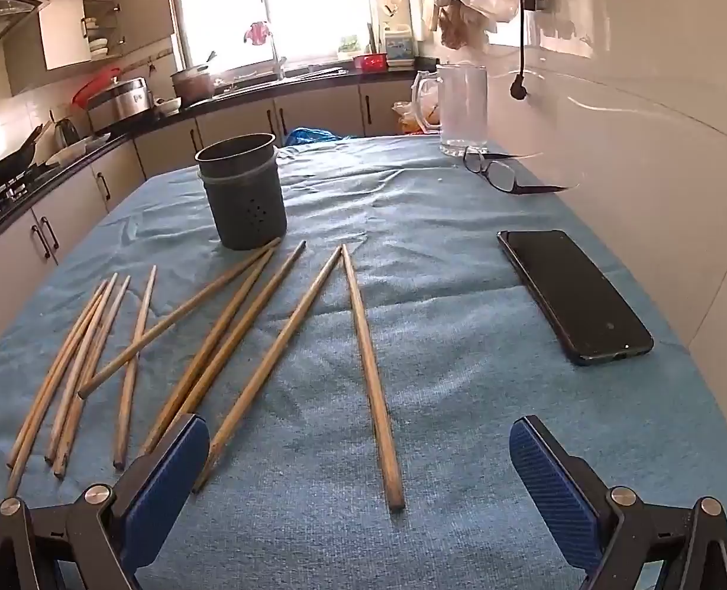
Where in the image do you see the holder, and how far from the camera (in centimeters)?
[244, 194], 31.6 centimeters

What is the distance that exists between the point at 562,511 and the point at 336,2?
2253 mm

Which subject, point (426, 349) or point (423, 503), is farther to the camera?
point (426, 349)

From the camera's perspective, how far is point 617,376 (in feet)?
0.613

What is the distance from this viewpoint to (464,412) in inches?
7.33

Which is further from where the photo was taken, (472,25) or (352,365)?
(472,25)

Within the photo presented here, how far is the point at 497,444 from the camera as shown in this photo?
0.167 meters

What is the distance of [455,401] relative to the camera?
0.192 metres

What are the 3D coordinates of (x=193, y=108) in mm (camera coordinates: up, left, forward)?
(852, 762, 1355)

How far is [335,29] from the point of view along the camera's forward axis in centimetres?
164.1

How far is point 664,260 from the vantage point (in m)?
0.346

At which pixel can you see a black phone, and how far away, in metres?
[574, 297], 0.239 metres

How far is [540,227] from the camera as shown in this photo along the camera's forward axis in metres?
0.339

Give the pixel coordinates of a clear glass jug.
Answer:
(461,108)

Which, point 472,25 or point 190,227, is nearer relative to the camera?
point 190,227

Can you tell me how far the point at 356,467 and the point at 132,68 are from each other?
7.983 ft

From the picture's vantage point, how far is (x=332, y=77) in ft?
4.327

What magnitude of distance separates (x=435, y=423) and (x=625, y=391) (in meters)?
0.126

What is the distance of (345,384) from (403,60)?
6.202 feet

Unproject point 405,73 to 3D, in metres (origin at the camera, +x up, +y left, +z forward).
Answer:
(0.933, -0.177, 1.312)
